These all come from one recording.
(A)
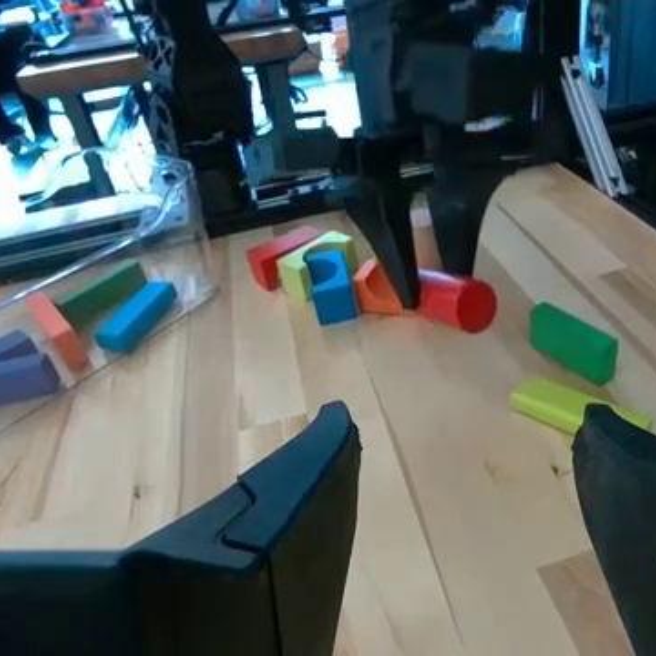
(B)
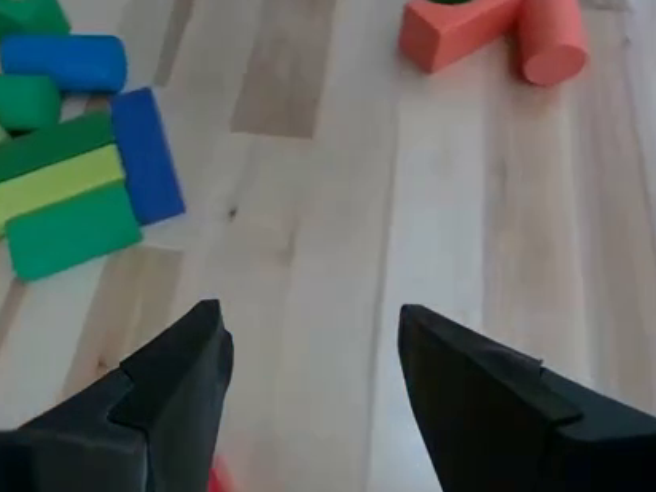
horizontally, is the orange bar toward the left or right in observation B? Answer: Right
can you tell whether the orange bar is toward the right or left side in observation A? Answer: Left
